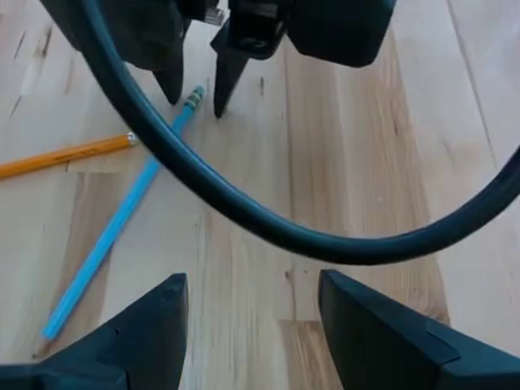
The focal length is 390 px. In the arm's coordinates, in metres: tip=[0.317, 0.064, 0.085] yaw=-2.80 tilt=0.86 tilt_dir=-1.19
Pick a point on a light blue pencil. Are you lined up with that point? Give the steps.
Light blue pencil: pixel (74, 294)
Where the gripper would land if lowered vertically: (251, 289)
Error right in the image ≈ -0.088 m
Error up in the image ≈ 0.029 m
Image right, in the arm's axes = (cos(yaw), sin(yaw)) = (cos(-2.80), sin(-2.80)) = (-0.942, -0.335)
Image up, in the arm's axes = (-sin(yaw), cos(yaw)) = (0.335, -0.942)
Move = error right * image right + error up * image up = -0.088 * (-0.942, -0.335) + 0.029 * (0.335, -0.942) = (0.093, 0.002) m
Target = tip + move = (0.317, 0.064) + (0.093, 0.002) = (0.410, 0.066) m
Distance to move = sqrt(0.093^2 + 0.002^2) = 0.093 m
Lined up (within 0.02 m)? 0.093 >= 0.02, so no
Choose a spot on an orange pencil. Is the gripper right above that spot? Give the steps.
Orange pencil: pixel (10, 169)
Where the gripper would land if lowered vertically: (251, 289)
Error right in the image ≈ -0.140 m
Error up in the image ≈ 0.107 m
Image right, in the arm's axes = (cos(yaw), sin(yaw)) = (cos(-2.80), sin(-2.80)) = (-0.942, -0.335)
Image up, in the arm's axes = (-sin(yaw), cos(yaw)) = (0.335, -0.942)
Move = error right * image right + error up * image up = -0.140 * (-0.942, -0.335) + 0.107 * (0.335, -0.942) = (0.168, -0.054) m
Target = tip + move = (0.317, 0.064) + (0.168, -0.054) = (0.485, 0.010) m
Distance to move = sqrt(0.168^2 + (-0.054)^2) = 0.176 m
Lined up (within 0.02 m)? 0.176 >= 0.02, so no
